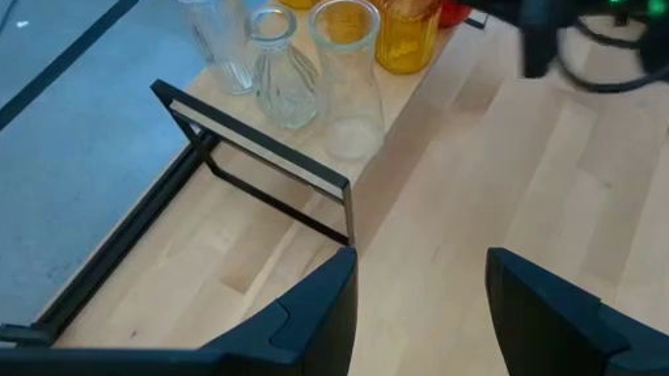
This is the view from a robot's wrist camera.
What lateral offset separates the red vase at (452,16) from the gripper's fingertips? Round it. 0.06 meters right, roughly.
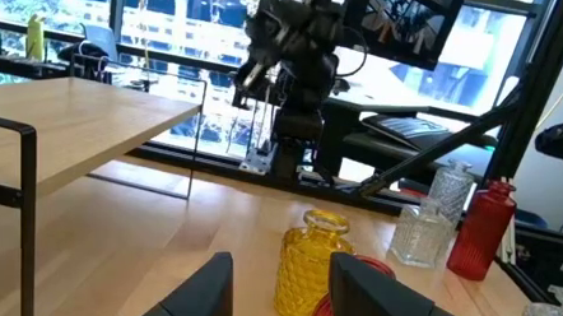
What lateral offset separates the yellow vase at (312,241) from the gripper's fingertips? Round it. 0.05 meters right, roughly.
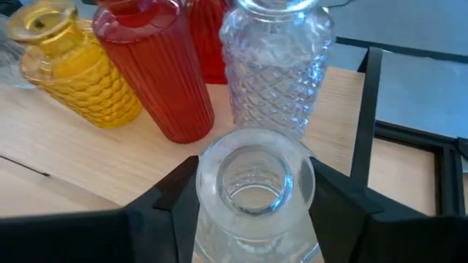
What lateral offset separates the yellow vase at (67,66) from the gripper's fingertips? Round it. 0.13 meters left, roughly.
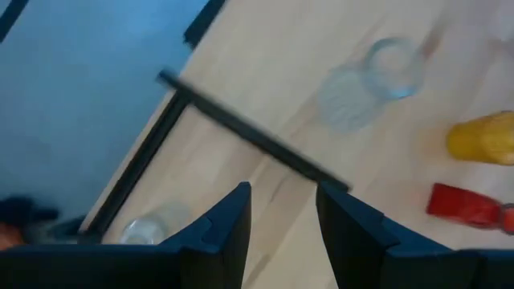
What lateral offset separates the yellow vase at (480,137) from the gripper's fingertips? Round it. 0.28 meters right, roughly.
